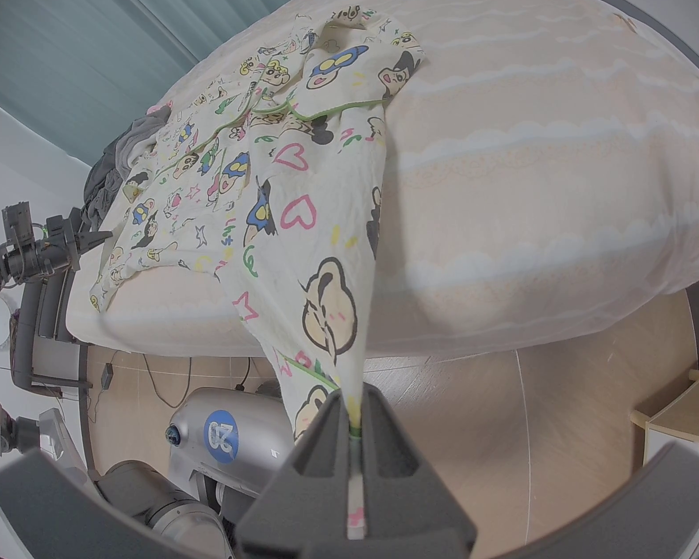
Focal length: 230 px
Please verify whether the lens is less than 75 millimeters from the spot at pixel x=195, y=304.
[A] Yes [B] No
B
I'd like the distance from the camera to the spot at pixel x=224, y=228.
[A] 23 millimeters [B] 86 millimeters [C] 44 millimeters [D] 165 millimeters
D
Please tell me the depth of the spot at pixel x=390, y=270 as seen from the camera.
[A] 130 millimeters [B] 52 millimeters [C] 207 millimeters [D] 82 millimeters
A
